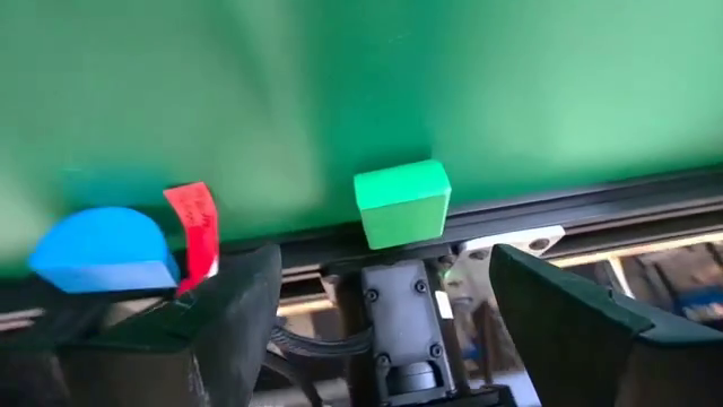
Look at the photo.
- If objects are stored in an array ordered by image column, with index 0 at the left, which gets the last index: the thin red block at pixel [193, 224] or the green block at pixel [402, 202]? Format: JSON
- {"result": "the green block"}
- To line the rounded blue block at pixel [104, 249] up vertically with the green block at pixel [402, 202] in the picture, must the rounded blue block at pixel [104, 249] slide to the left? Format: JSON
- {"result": "no"}
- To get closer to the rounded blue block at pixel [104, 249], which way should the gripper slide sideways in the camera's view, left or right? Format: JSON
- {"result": "left"}
